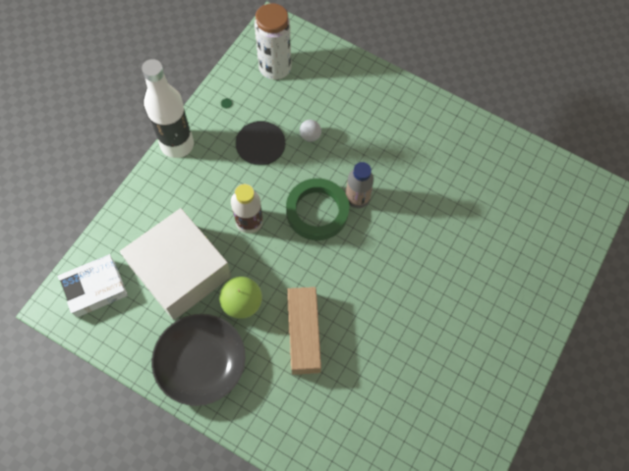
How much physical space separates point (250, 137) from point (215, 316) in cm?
35.1

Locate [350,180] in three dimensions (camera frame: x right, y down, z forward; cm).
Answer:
(6.0, -9.4, 118.4)

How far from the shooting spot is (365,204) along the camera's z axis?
4.079 ft

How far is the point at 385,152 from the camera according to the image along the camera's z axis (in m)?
1.295

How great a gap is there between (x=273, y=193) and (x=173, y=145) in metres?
0.194

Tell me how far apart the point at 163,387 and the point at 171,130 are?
0.425 metres

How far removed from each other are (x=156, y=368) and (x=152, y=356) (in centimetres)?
1.9

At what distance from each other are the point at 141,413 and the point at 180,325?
70.4 cm

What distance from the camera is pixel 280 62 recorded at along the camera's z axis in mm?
1301

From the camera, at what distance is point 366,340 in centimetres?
115.9

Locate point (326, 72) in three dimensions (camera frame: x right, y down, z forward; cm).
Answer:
(2.4, -31.7, 136.2)

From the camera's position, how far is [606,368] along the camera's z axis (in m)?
1.802

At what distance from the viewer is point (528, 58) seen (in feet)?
7.135

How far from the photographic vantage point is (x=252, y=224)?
119.5cm

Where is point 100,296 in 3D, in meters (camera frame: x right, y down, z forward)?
(-0.346, 0.100, 1.153)

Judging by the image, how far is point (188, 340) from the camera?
3.775 feet

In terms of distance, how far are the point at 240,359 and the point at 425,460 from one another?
32.9 cm

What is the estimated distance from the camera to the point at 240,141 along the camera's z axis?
1295 millimetres
